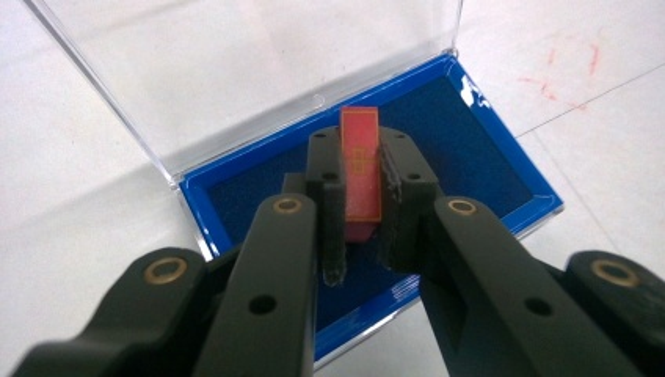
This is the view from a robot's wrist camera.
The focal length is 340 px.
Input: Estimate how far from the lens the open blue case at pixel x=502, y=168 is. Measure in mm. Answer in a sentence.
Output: The range from the camera to the open blue case at pixel x=502, y=168 is 143 mm.
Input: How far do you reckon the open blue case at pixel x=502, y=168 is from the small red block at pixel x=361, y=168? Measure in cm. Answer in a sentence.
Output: Between the open blue case at pixel x=502, y=168 and the small red block at pixel x=361, y=168, the distance is 7.3 cm.
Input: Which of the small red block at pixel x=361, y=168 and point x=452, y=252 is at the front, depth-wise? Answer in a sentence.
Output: Of the small red block at pixel x=361, y=168 and point x=452, y=252, the one in front from the camera's view is point x=452, y=252.
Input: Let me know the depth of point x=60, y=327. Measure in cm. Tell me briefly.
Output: The camera is separated from point x=60, y=327 by 12.7 cm.
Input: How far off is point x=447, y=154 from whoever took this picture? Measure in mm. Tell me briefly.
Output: Point x=447, y=154 appears at a camera distance of 143 mm.
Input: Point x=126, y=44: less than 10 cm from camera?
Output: Nope
